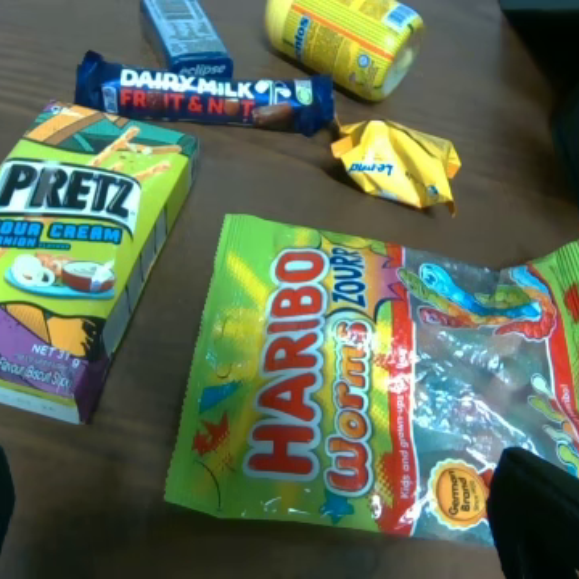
Side to side, the width of the yellow packet at (x=401, y=163) is about 4 cm.
Looking at the Glico pretzel-stick box and the yellow packet at (x=401, y=163), the one further back is the yellow packet.
From one end to the other, the yellow packet at (x=401, y=163) is roughly 6 cm.
